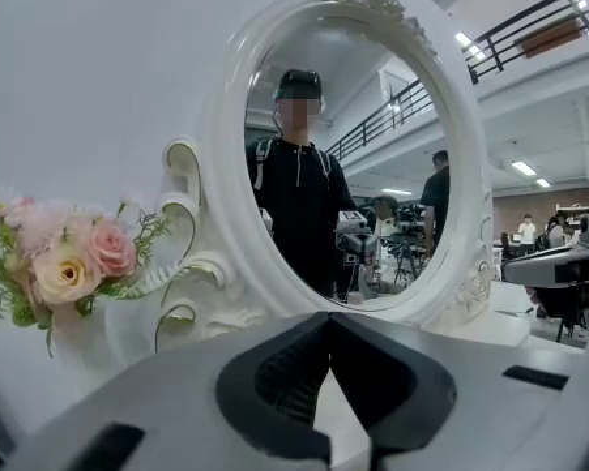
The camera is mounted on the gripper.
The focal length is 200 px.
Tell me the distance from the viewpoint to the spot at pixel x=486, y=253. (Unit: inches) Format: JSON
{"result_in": 14}
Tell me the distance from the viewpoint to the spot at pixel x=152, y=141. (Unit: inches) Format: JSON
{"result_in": 7}
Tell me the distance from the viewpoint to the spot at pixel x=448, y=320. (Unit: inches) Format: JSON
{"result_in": 13}
